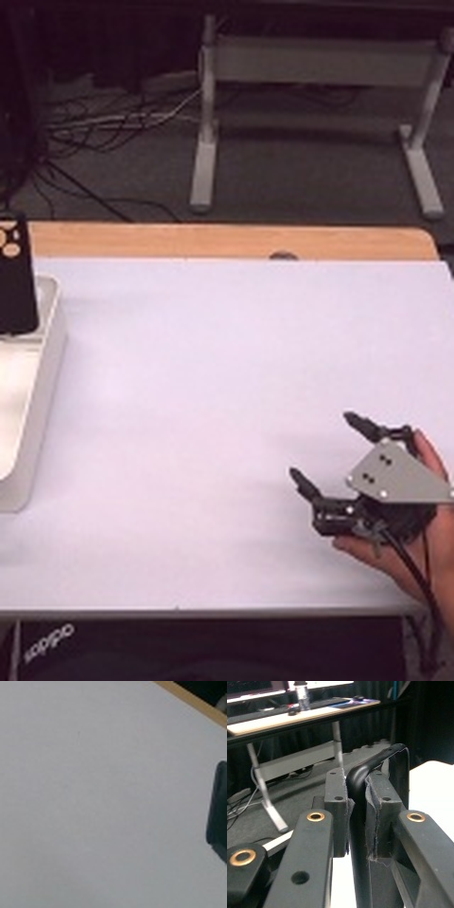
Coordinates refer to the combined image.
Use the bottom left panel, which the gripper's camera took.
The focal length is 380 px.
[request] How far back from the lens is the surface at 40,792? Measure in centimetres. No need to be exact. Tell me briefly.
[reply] Approximately 24 cm.
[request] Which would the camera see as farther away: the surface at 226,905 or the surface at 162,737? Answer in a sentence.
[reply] That's the surface at 162,737.
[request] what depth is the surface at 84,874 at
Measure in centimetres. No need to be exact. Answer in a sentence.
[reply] It's roughly 21 cm from the lens.
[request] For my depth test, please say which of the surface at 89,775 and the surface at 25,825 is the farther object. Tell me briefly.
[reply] the surface at 89,775
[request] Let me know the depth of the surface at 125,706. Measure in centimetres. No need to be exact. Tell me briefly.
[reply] Roughly 38 cm from the viewpoint.
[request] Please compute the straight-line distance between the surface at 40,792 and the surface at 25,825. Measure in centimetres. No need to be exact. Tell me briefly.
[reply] Close to 3 cm.
